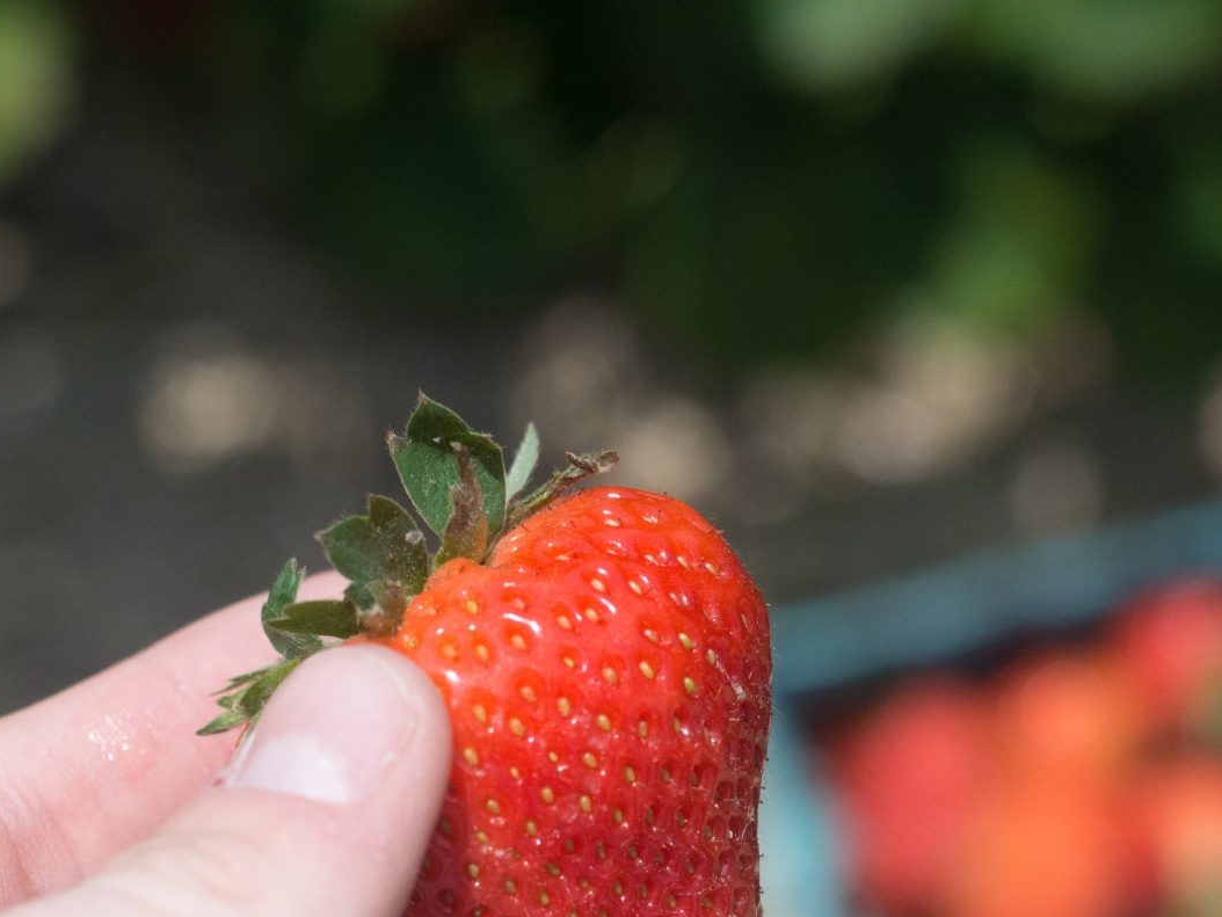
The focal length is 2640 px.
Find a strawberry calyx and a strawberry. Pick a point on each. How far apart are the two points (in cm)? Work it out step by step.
Strawberry calyx: at (401, 545), depth ≈ 23.4 cm
Strawberry: at (559, 746), depth ≈ 23.4 cm
Gap across the image ≈ 2.3 cm
Depth gap = 23.4 - 23.4 = 0.0 cm
Distance = √(gap across the image² + depth gap²) = √(2.3² + 0.0²) = 2.3 cm
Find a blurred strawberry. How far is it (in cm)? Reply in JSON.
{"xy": [909, 792], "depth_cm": 39.2}
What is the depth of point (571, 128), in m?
0.429
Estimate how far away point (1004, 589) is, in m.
0.406
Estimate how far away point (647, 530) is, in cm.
24.5
